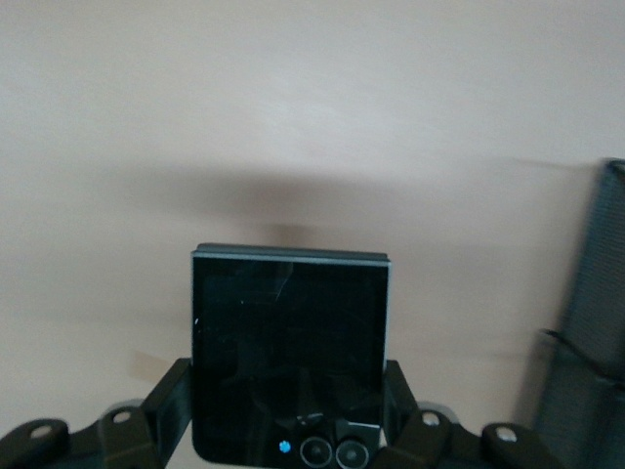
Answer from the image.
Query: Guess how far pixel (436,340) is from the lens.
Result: Its depth is about 29.5 cm.
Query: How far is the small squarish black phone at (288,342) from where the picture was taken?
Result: That's 13.6 cm.
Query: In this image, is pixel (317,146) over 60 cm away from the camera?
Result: no
